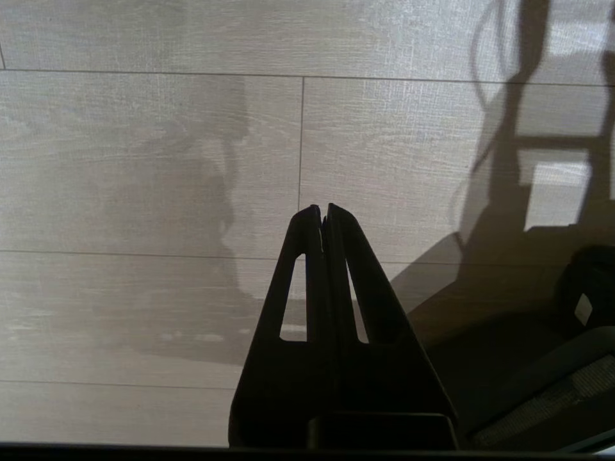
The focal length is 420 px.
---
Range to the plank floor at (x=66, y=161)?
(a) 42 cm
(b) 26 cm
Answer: (a) 42 cm
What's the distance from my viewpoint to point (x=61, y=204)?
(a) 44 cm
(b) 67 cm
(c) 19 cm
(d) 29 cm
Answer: (a) 44 cm
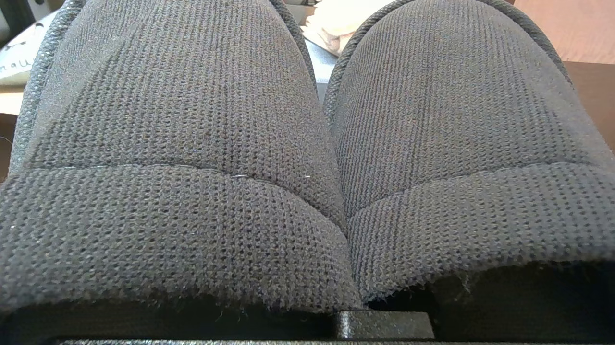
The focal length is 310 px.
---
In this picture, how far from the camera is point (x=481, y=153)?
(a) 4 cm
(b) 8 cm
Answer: (b) 8 cm
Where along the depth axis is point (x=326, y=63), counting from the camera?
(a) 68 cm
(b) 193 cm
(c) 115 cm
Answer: (a) 68 cm
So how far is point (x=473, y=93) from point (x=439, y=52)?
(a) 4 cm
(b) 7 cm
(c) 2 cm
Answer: (c) 2 cm
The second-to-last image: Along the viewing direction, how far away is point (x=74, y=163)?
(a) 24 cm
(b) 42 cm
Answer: (b) 42 cm
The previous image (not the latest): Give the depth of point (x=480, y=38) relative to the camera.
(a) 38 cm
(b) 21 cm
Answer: (a) 38 cm
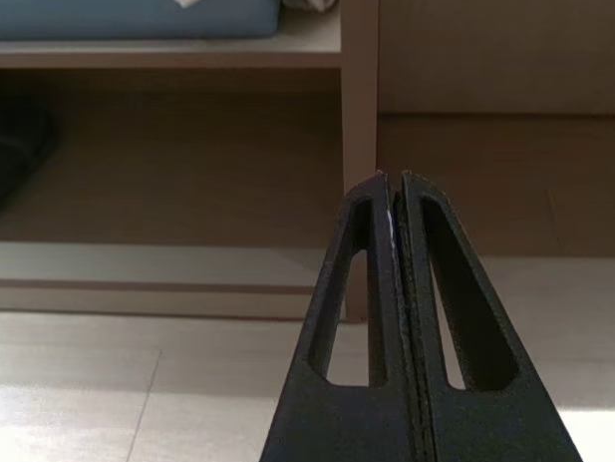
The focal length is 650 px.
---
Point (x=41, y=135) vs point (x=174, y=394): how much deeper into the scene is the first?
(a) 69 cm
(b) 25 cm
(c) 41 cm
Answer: (b) 25 cm
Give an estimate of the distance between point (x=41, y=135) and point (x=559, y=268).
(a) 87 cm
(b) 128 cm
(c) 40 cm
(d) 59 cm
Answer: (a) 87 cm
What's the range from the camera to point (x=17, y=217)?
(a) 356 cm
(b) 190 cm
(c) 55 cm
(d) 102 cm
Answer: (d) 102 cm
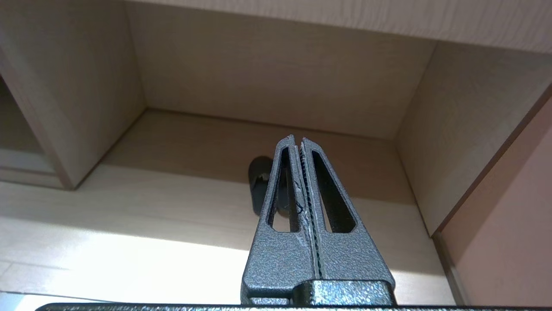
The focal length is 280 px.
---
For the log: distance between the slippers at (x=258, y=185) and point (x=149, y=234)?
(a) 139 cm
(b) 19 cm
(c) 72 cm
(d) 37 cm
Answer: (d) 37 cm
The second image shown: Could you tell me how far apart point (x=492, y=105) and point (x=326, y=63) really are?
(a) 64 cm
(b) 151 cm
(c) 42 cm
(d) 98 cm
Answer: (a) 64 cm
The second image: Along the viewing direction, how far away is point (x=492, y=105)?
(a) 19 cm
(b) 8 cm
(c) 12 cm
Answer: (b) 8 cm
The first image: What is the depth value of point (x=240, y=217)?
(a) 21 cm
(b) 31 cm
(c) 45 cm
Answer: (c) 45 cm
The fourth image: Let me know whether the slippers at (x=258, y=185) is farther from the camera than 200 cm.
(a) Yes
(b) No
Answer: (b) No
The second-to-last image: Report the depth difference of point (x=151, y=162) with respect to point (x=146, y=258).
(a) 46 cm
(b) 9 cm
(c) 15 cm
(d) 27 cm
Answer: (c) 15 cm
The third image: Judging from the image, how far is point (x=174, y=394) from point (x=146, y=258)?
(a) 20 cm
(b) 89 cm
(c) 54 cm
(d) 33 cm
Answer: (a) 20 cm
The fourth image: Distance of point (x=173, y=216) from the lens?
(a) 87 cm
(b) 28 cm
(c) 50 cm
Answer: (a) 87 cm
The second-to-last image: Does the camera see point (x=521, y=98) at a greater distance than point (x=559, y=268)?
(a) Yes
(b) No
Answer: (a) Yes
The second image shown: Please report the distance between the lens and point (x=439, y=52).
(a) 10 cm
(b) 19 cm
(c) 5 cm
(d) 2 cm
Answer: (a) 10 cm
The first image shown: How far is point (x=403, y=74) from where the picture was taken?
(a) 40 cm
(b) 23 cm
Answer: (a) 40 cm
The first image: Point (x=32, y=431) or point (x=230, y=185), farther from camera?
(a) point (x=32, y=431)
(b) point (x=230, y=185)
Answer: (a) point (x=32, y=431)
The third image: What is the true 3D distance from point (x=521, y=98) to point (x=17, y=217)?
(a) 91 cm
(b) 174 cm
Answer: (a) 91 cm
